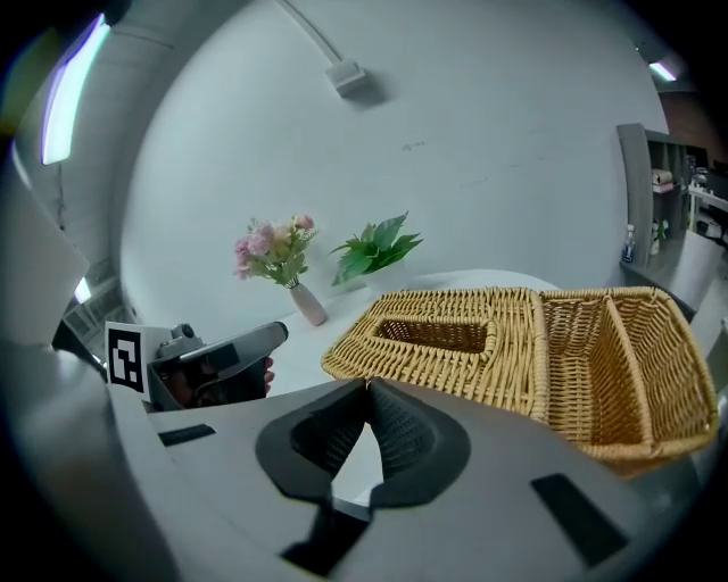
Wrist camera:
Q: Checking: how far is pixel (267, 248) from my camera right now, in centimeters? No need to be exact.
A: about 33 cm
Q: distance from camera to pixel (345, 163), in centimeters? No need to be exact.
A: about 42 cm
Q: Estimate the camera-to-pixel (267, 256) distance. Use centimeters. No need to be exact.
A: about 36 cm
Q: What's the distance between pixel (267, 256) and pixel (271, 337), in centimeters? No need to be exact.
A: about 26 cm
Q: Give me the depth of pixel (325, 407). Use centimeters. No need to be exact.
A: about 7 cm
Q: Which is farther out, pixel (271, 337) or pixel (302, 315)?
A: pixel (302, 315)
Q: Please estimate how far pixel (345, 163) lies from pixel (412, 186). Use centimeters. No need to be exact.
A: about 20 cm
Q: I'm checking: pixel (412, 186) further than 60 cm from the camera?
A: no
